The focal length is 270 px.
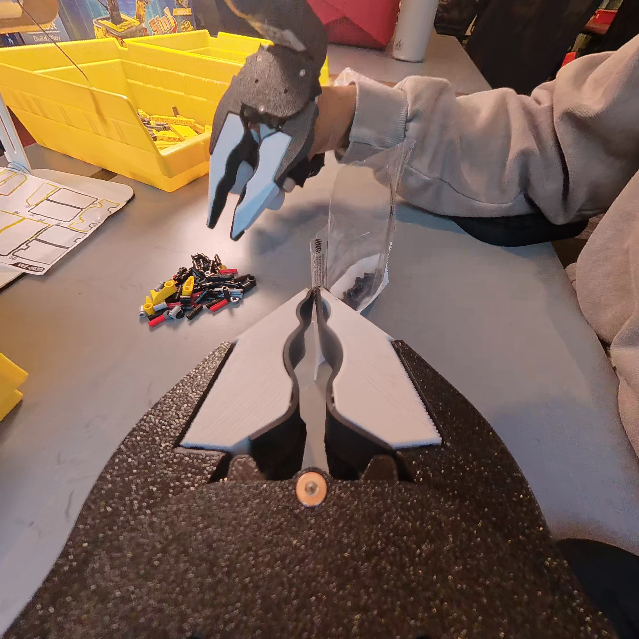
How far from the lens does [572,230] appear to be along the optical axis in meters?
0.341

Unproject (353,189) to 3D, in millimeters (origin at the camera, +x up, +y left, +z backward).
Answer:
(75, -20, -155)

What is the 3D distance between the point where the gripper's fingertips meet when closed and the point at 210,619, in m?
0.129

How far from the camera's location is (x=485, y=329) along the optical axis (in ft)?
0.802

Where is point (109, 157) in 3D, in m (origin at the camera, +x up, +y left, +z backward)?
(0.212, 0.275, -0.351)

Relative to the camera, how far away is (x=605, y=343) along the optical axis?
9.66 inches

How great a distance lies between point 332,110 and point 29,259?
12.77 inches

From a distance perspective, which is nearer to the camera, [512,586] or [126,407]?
[512,586]

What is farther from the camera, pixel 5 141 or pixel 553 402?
pixel 5 141

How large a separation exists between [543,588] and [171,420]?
0.079 metres

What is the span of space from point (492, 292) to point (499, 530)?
27.6 cm

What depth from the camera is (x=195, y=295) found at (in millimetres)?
242

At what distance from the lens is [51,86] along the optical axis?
29.7 centimetres

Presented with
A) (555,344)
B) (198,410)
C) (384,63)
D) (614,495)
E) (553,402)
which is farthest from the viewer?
(384,63)

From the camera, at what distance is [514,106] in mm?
288

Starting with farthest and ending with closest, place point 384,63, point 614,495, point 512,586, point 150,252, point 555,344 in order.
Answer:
point 384,63, point 150,252, point 555,344, point 614,495, point 512,586

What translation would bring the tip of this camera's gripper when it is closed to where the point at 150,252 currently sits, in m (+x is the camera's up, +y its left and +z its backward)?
(0.055, 0.175, -0.126)

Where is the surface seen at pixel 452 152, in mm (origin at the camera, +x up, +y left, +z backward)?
(187, -150, -301)

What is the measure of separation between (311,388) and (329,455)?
46mm

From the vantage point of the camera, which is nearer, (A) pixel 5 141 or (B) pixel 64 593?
(B) pixel 64 593

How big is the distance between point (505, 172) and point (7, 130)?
21.15 inches

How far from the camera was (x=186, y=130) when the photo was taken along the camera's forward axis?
1.469 feet

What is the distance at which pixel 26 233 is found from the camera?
0.876ft

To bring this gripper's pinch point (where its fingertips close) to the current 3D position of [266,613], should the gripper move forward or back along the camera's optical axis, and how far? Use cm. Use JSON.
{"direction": "back", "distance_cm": 11.4}

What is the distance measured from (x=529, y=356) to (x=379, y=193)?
0.633 feet

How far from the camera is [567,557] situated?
0.136m

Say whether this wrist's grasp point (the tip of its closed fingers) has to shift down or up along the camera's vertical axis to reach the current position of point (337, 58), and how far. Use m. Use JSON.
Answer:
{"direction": "up", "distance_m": 0.694}
